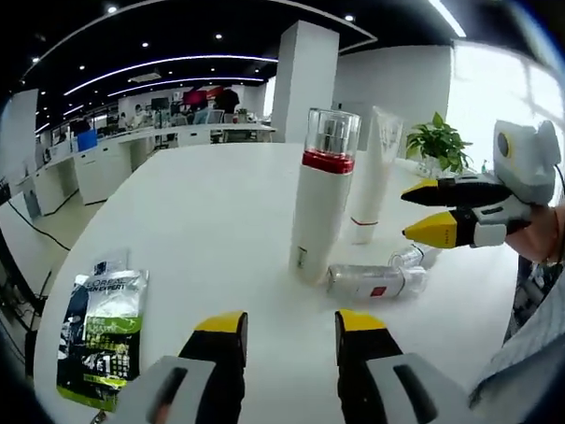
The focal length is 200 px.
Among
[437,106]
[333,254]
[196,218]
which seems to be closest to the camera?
[333,254]

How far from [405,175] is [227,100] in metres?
3.43

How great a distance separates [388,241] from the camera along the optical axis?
0.921 feet

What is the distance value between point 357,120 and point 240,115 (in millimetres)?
3296

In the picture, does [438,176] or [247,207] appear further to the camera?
[438,176]

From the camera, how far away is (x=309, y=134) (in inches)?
6.01

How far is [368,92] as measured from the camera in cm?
238.7

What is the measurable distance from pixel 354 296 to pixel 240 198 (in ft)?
0.88

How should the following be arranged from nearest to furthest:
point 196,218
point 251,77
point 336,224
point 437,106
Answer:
1. point 336,224
2. point 196,218
3. point 437,106
4. point 251,77

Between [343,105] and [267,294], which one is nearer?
[267,294]

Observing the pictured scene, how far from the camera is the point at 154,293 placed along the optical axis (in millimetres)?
158

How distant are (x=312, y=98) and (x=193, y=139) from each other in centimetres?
161.8

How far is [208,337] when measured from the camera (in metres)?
0.07

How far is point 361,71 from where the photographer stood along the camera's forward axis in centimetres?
238.5

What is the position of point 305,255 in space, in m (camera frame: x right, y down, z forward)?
(0.022, 0.041, 0.184)

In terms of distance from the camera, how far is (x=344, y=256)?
0.24 m

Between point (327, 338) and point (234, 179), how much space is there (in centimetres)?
40.4

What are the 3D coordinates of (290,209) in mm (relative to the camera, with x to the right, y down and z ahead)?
(15, -4, 346)

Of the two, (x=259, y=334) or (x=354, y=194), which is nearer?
(x=259, y=334)

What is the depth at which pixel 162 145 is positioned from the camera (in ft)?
12.95

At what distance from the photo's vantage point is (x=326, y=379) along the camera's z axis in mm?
105

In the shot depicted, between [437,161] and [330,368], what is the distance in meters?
1.05

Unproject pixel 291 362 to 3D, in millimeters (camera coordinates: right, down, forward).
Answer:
(6, 116, 119)
